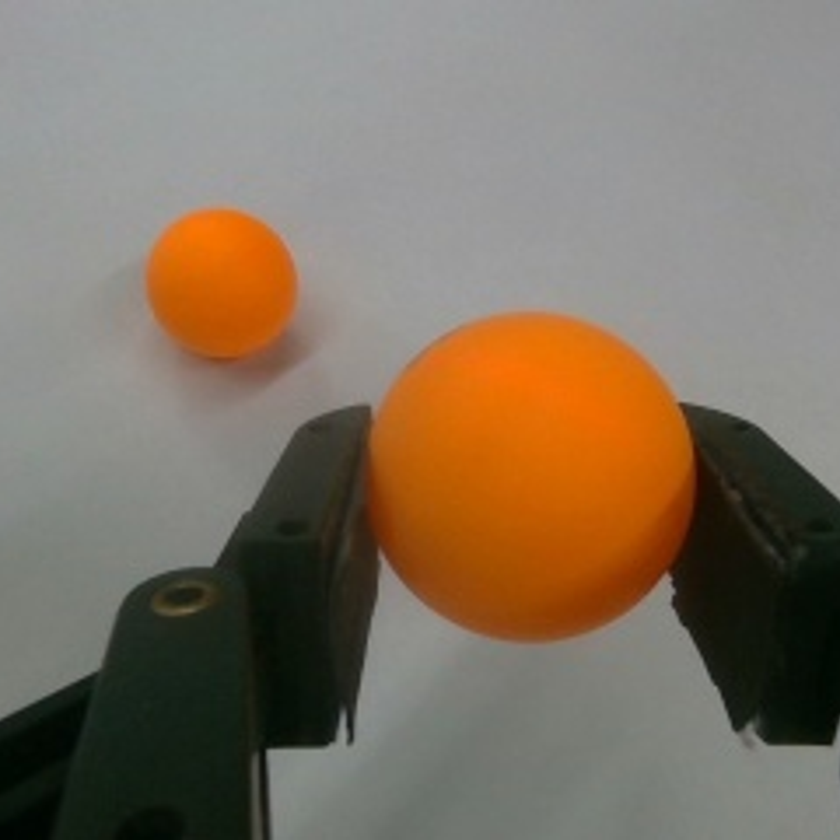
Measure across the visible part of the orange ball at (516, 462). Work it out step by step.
True span: about 3.2 cm
Endpoints: (415, 361), (645, 591)
Span in the image = sqrt((645 - 415)^2 + (591 - 361)^2) = 325 px
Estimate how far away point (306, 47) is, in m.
0.299
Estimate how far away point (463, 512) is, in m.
0.069
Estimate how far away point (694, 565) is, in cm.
8.3
